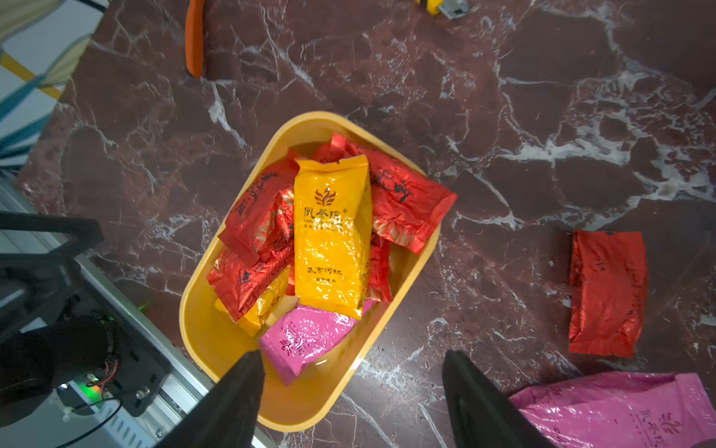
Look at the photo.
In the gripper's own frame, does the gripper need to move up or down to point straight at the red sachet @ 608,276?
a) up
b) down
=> b
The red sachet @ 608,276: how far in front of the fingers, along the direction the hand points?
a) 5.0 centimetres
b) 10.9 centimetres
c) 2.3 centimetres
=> b
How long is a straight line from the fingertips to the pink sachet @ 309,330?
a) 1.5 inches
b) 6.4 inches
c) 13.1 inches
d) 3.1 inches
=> b
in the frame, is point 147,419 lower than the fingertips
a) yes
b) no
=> a
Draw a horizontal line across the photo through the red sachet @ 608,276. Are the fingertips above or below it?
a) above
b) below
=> b
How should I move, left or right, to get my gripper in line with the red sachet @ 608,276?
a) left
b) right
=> b
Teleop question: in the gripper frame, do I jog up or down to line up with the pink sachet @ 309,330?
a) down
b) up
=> a
